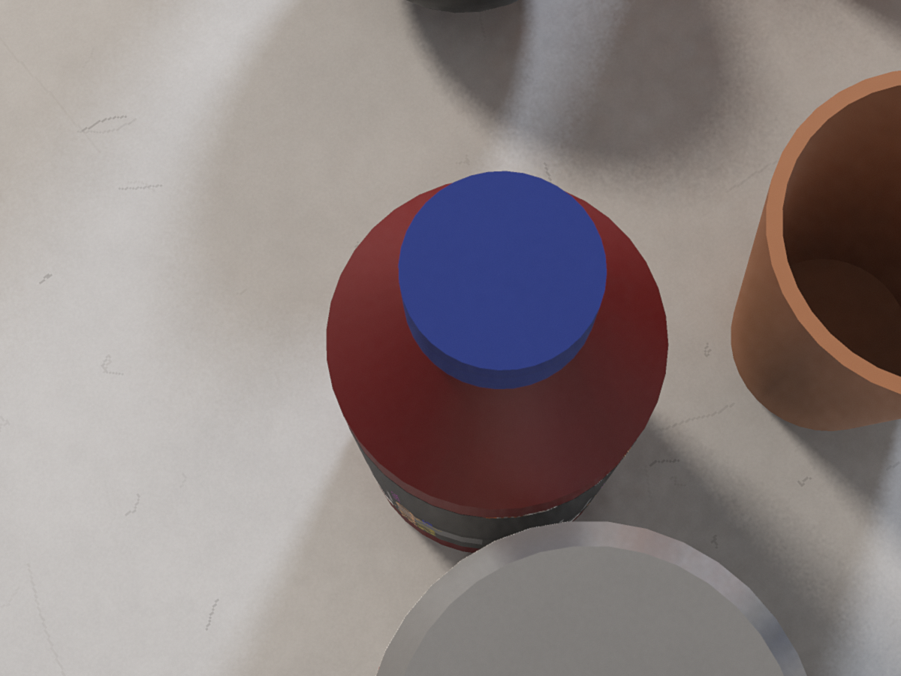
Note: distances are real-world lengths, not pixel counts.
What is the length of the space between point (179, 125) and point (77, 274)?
1.84 inches

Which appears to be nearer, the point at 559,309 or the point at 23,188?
the point at 559,309

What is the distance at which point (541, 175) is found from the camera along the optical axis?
1.088 ft

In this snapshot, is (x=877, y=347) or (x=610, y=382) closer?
(x=610, y=382)

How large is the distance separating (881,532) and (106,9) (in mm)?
239

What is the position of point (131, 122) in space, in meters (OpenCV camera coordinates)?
(-0.083, -0.056, 0.337)

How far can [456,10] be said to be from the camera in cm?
31.7

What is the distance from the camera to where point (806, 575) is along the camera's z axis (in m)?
0.306

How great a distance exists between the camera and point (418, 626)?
0.187 metres

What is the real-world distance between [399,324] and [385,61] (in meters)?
0.153

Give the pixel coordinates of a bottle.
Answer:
(495, 355)

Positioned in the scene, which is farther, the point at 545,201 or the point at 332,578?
the point at 332,578

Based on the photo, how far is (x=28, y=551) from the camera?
31.0cm

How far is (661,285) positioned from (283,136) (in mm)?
104

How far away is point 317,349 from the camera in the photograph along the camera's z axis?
12.65 inches

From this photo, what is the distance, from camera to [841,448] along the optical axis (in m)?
0.313

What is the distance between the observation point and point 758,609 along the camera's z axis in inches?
7.39

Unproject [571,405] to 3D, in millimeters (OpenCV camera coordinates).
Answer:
(19, 11, 205)
